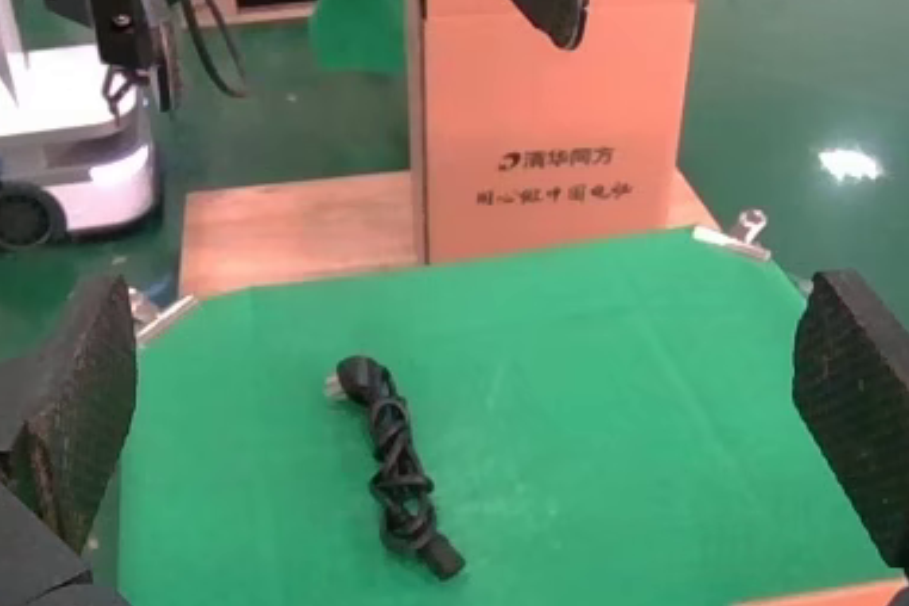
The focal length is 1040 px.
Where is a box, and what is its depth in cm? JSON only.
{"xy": [542, 122], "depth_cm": 158.4}
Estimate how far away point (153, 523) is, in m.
0.734
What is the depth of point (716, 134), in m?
2.391
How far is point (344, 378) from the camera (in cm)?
83.3
